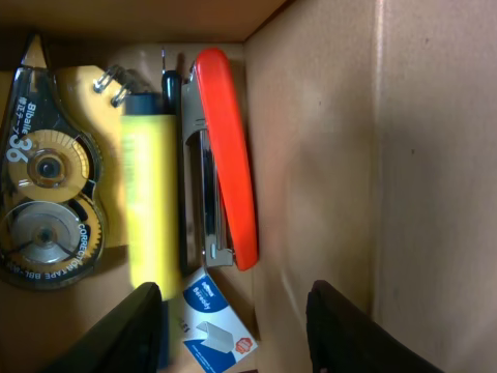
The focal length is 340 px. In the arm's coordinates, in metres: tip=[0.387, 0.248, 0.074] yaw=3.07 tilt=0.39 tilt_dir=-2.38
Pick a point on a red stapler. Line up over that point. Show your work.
Red stapler: pixel (224, 155)
Spot straight below the gripper: (190, 234)
Error right in the picture ~ 0.014 m
Error up in the picture ~ 0.039 m
Picture right, in the arm's axes = (cos(yaw), sin(yaw)) = (cos(3.07), sin(3.07)) = (-0.997, 0.072)
Picture up, in the arm's axes = (-sin(yaw), cos(yaw)) = (-0.072, -0.997)
Move = error right * picture right + error up * picture up = 0.014 * (-0.997, 0.072) + 0.039 * (-0.072, -0.997) = (-0.017, -0.038) m
New position = tip + move = (0.387, 0.248) + (-0.017, -0.038) = (0.370, 0.210) m
Length of the move = sqrt((-0.017)**2 + (-0.038)**2) = 0.042 m
Lined up before the move (within 0.02 m)? 0.042 >= 0.02, so no
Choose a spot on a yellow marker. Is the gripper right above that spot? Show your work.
Yellow marker: pixel (147, 197)
Spot straight below the gripper: (190, 234)
Error right in the picture ~ -0.021 m
Error up in the picture ~ 0.023 m
Picture right, in the arm's axes = (cos(yaw), sin(yaw)) = (cos(3.07), sin(3.07)) = (-0.997, 0.072)
Picture up, in the arm's axes = (-sin(yaw), cos(yaw)) = (-0.072, -0.997)
Move = error right * picture right + error up * picture up = -0.021 * (-0.997, 0.072) + 0.023 * (-0.072, -0.997) = (0.019, -0.024) m
New position = tip + move = (0.387, 0.248) + (0.019, -0.024) = (0.406, 0.224) m
Length of the move = sqrt(0.019**2 + (-0.024)**2) = 0.031 m
Lined up (within 0.02 m)? 0.031 >= 0.02, so no
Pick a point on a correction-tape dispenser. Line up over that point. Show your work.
Correction-tape dispenser: pixel (41, 197)
Spot straight below the gripper: (190, 234)
Error right in the picture ~ -0.060 m
Error up in the picture ~ 0.025 m
Picture right, in the arm's axes = (cos(yaw), sin(yaw)) = (cos(3.07), sin(3.07)) = (-0.997, 0.072)
Picture up, in the arm's axes = (-sin(yaw), cos(yaw)) = (-0.072, -0.997)
Move = error right * picture right + error up * picture up = -0.060 * (-0.997, 0.072) + 0.025 * (-0.072, -0.997) = (0.058, -0.029) m
New position = tip + move = (0.387, 0.248) + (0.058, -0.029) = (0.445, 0.219) m
Length of the move = sqrt(0.058**2 + (-0.029)**2) = 0.065 m
Lined up before the move (within 0.02 m)? 0.065 >= 0.02, so no
